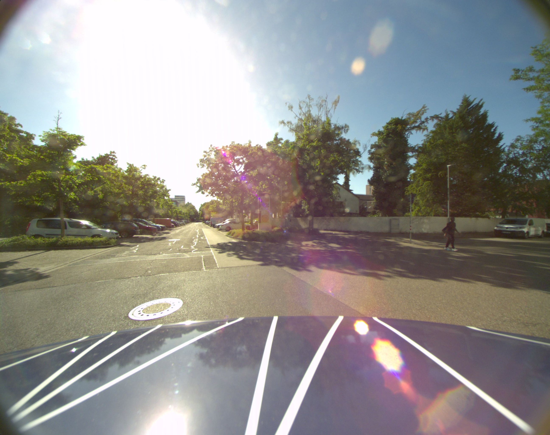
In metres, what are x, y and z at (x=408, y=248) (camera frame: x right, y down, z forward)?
(8.05, 1.72, 11.71)

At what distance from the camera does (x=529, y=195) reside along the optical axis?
2403 centimetres

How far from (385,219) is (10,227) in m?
32.8

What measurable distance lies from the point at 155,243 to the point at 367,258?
13.6m

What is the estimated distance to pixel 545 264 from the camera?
296 inches

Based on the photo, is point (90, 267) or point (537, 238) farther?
point (537, 238)

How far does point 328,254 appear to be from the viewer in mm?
9462

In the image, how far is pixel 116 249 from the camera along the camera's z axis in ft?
36.9

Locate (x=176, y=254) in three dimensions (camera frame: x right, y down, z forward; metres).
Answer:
(-4.81, 1.66, 9.33)

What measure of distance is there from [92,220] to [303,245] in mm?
32932

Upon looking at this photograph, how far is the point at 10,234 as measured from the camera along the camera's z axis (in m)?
15.4

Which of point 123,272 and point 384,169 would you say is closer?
point 123,272

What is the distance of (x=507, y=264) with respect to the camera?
288 inches

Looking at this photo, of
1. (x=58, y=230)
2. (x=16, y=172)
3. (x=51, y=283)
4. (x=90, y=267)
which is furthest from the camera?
(x=16, y=172)

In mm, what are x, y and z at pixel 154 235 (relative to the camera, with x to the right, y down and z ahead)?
(-13158, 1723, 20922)

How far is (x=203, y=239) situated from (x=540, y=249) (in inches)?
873

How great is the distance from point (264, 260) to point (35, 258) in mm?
9941

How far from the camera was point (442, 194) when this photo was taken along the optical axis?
22.5m

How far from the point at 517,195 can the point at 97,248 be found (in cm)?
4397

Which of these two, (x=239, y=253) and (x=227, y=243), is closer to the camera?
(x=239, y=253)

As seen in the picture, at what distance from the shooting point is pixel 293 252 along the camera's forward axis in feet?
32.9

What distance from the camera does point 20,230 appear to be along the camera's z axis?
16.6m

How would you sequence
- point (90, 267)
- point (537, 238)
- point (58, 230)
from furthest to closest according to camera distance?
point (537, 238), point (58, 230), point (90, 267)
